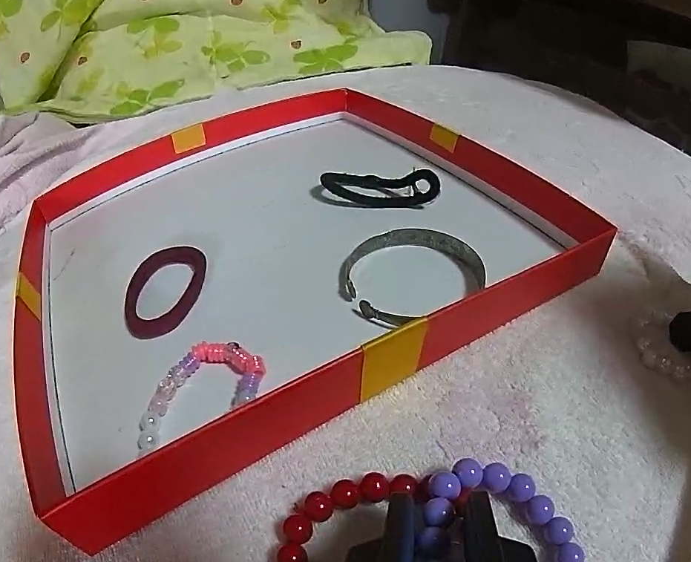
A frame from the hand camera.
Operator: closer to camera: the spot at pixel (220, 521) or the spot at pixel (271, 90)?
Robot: The spot at pixel (220, 521).
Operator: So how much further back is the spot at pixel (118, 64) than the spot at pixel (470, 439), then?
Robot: Roughly 481mm.
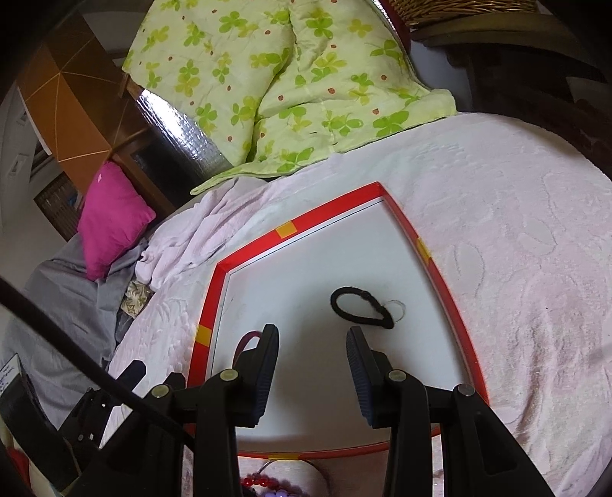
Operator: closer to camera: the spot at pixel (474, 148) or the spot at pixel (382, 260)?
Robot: The spot at pixel (382, 260).
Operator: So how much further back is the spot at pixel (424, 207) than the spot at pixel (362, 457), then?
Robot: Roughly 122mm.
